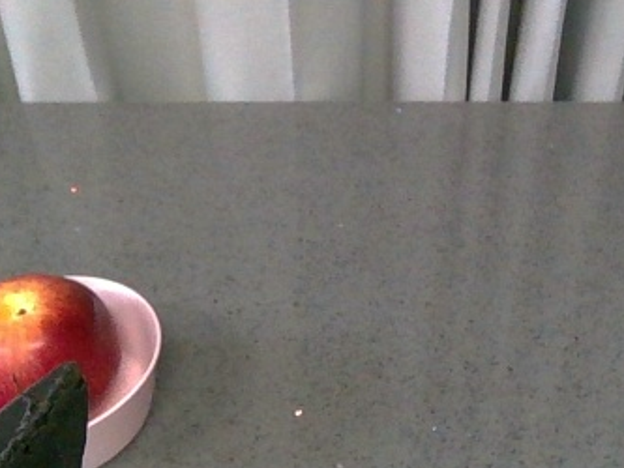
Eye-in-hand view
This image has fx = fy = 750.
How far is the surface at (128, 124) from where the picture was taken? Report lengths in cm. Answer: around 70.3 cm
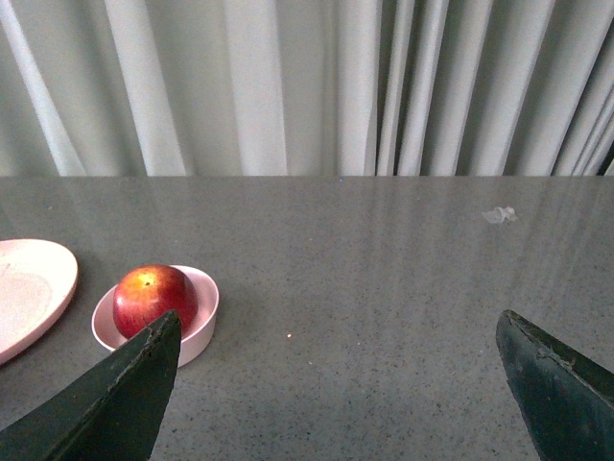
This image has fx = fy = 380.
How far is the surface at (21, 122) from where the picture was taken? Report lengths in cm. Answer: around 70.6 cm
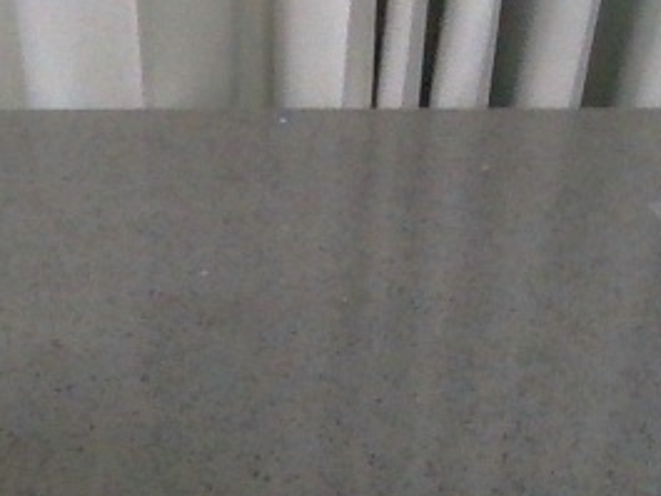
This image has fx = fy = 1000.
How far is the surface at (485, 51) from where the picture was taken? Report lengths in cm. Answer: around 72.7 cm
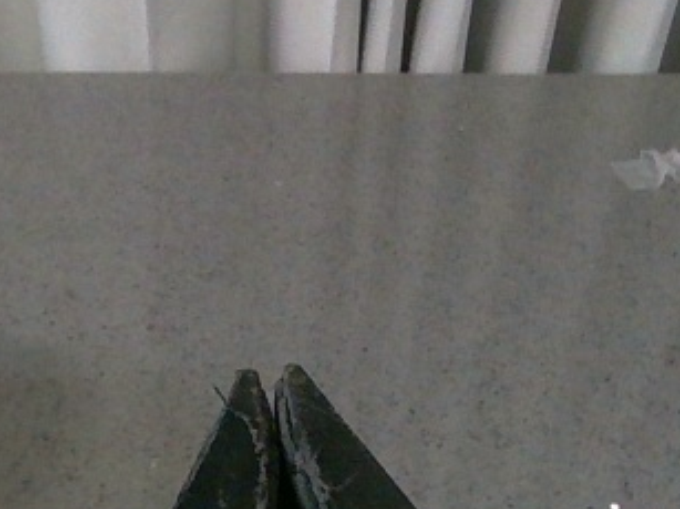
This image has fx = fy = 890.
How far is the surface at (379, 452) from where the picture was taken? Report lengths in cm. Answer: around 40.6 cm
